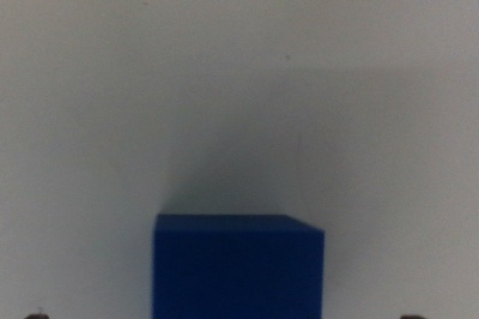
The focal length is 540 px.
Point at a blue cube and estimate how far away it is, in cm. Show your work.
Position in the image: (237, 306)
Edge pixels: (152, 307), (321, 310)
Apparent span = √((321 - 152)² + (310 - 307)²) = 169 px
Physical span ≈ 4.7 cm
Distance = focal length · physical span / apparent span = 540 · 4.7 / 169 = 15.0 cm
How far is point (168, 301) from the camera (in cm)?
14.9
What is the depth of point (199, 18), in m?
0.19
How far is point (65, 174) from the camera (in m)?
0.19
